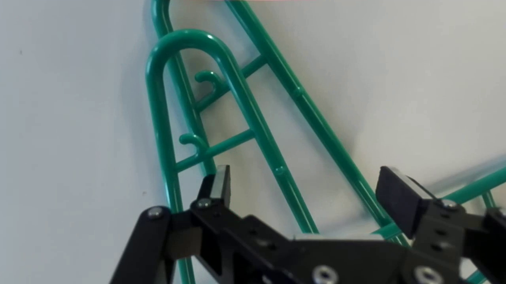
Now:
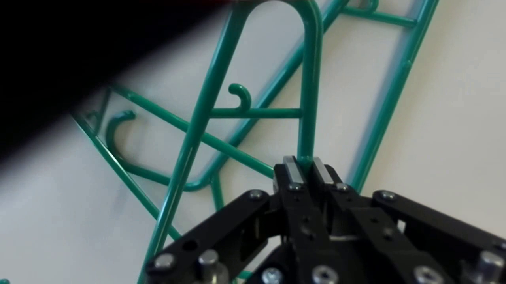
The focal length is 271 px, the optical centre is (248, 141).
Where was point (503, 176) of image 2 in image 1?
[440, 169]
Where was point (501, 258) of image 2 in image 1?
on the gripper
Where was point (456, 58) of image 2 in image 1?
[360, 57]
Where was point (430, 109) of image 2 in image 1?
[349, 120]
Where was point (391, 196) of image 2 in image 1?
on the gripper
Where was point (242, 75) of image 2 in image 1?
[120, 135]
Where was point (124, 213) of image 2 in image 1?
out of view
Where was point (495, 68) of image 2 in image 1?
[403, 58]
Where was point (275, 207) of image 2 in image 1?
on the gripper
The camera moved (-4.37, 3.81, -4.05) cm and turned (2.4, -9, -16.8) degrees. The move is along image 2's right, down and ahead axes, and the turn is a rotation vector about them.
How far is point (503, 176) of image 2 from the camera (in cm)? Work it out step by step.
Match in image 1: (440, 169)
Lens distortion: small
With the camera's turn undone = (440, 169) rotated by (-2.4, 9, 16.8) degrees = (493, 254)
Parallax in y = 254 - 176 = 78 px
Pixels from centre = 254 - 141 = 113 px
Depth = (focal length * move down - pixels from centre * move ahead) / parallax = (271 * 3.81 - 113 * (-4.05)) / 78 = (1032.51 - (-457.65)) / 78 = 1490.16 / 78 = 19.1 cm
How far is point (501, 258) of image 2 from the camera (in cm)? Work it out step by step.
Match in image 1: it moves with the camera, so can't triangulate
Depth: about 8.4 cm
